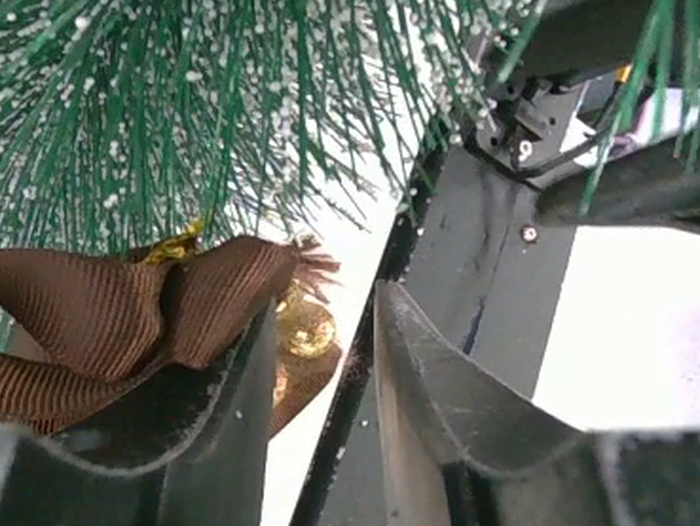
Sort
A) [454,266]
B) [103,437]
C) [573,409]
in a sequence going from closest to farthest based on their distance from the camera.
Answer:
[103,437]
[454,266]
[573,409]

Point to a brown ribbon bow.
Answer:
[80, 327]

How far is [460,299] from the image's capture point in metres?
0.45

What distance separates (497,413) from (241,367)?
0.117ft

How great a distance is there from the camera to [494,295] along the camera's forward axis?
466 millimetres

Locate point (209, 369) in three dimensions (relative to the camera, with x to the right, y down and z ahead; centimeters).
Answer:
(-1.9, 1.4, 9.9)

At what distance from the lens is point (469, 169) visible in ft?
1.53

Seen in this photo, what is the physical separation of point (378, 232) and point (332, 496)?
0.15 metres

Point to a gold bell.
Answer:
[308,327]

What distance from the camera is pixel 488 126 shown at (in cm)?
47.1

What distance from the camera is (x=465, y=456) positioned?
66mm

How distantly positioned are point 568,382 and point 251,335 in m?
0.41

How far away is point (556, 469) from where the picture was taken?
1.66 inches

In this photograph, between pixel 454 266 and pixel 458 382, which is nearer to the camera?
pixel 458 382

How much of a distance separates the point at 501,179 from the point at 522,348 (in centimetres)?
10.8

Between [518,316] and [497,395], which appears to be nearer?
[497,395]

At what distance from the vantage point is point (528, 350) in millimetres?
476

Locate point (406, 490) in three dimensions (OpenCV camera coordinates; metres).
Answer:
(0.007, 0.028, 0.094)

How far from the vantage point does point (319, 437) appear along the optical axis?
1.324ft
